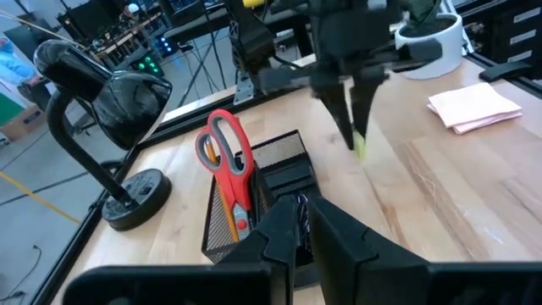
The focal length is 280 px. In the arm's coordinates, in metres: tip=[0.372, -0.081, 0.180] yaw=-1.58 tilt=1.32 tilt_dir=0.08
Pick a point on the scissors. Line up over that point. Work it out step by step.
Scissors: pixel (232, 176)
Where the gripper would land: below the picture
Offset right in the picture ≈ -0.080 m
Offset up in the picture ≈ 0.131 m
Picture right, in the arm's axes = (cos(yaw), sin(yaw)) = (cos(-1.58), sin(-1.58)) = (-0.009, -1.000)
Picture up, in the arm's axes = (-sin(yaw), cos(yaw)) = (1.000, -0.009)
Move = offset right × picture right + offset up × picture up = -0.080 × (-0.009, -1.000) + 0.131 × (1.000, -0.009) = (0.132, 0.079) m
Target = tip + move = (0.372, -0.081) + (0.132, 0.079) = (0.504, -0.002) m
Distance to move = √(0.132² + 0.079²) = 0.154 m
Lined up already (within 0.02 m)? 0.154 ≥ 0.02, so no
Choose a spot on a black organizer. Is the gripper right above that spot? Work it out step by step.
Black organizer: pixel (283, 177)
Where the gripper would land: below the picture
Offset right in the picture ≈ -0.054 m
Offset up in the picture ≈ 0.217 m
Picture right, in the arm's axes = (cos(yaw), sin(yaw)) = (cos(-1.58), sin(-1.58)) = (-0.009, -1.000)
Picture up, in the arm's axes = (-sin(yaw), cos(yaw)) = (1.000, -0.009)
Move = offset right × picture right + offset up × picture up = -0.054 × (-0.009, -1.000) + 0.217 × (1.000, -0.009) = (0.217, 0.052) m
Target = tip + move = (0.372, -0.081) + (0.217, 0.052) = (0.589, -0.029) m
Distance to move = √(0.217² + 0.052²) = 0.223 m
Lined up (within 0.02 m)? 0.223 ≥ 0.02, so no
